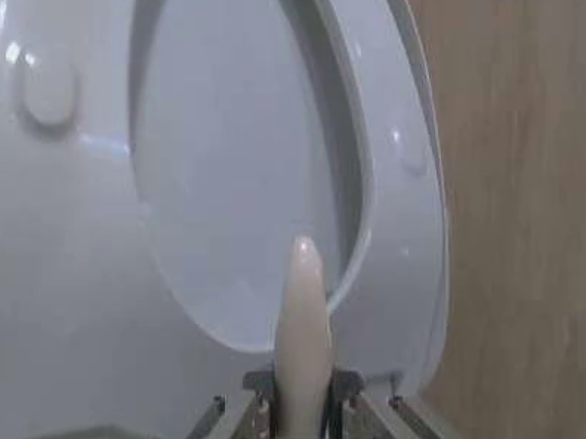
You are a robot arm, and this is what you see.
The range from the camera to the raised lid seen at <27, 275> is 251 mm.
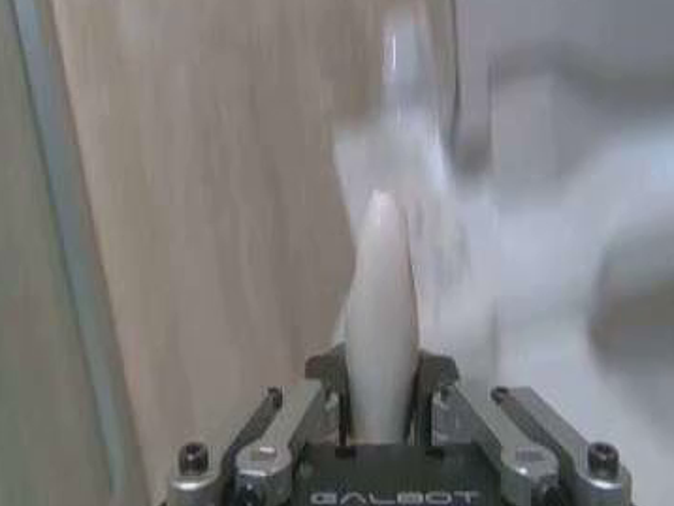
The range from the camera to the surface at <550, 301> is 391 mm.
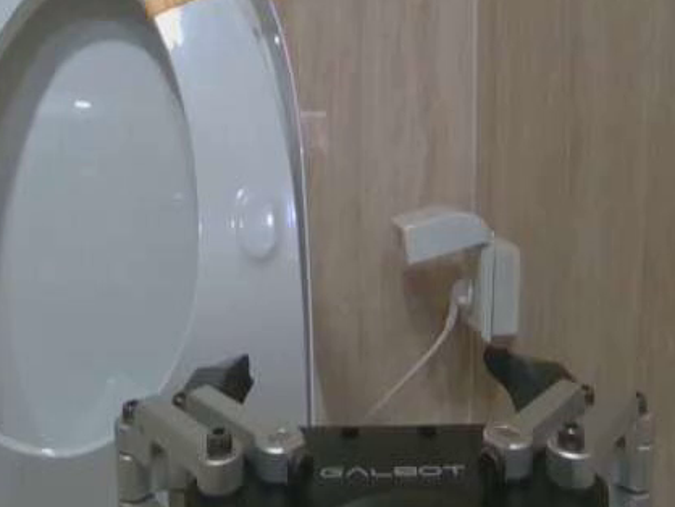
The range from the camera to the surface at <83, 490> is 385 mm.
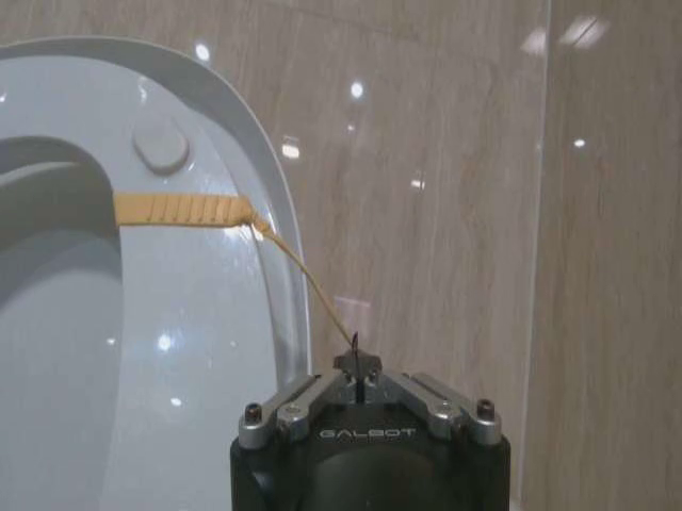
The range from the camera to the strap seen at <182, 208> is 198 mm.
